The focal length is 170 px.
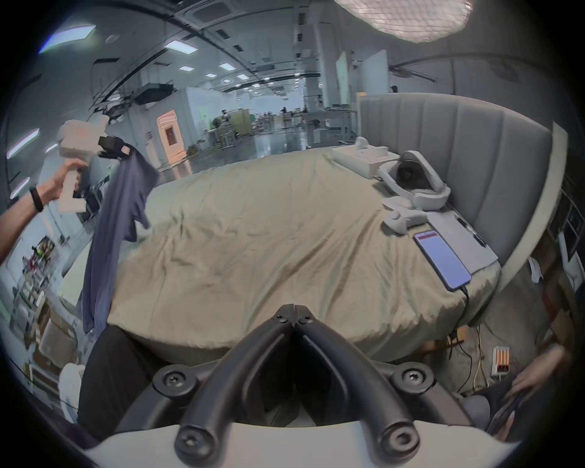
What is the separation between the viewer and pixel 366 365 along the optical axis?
0.167 feet

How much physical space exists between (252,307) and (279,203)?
0.342 metres

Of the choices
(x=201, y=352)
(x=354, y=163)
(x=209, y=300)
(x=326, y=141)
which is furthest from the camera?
(x=326, y=141)

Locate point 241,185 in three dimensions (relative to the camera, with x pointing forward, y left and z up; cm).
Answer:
(71.5, 22.3, 21.1)

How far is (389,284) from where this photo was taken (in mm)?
269

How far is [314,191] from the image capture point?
0.570m

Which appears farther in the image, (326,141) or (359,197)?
(326,141)

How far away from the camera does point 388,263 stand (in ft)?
0.993

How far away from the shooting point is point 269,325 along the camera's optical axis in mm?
82

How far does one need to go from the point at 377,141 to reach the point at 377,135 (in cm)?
3.7

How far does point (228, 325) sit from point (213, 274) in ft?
0.423

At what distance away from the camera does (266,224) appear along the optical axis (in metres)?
0.458

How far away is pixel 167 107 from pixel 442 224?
8.493 meters

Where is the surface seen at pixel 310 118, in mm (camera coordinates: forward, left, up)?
(2704, -317, 2102)

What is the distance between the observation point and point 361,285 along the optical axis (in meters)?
0.278

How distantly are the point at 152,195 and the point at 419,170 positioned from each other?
1.541 metres

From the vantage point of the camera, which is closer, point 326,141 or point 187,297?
point 187,297

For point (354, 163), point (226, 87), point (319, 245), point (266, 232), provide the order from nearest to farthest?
point (319, 245) < point (266, 232) < point (354, 163) < point (226, 87)

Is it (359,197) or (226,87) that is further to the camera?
(226,87)

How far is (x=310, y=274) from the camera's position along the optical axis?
313 millimetres

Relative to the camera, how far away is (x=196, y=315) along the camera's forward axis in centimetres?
26.6

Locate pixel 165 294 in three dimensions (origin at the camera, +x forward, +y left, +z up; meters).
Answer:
(0.304, 0.282, -0.134)

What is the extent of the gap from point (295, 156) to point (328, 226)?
70.4cm
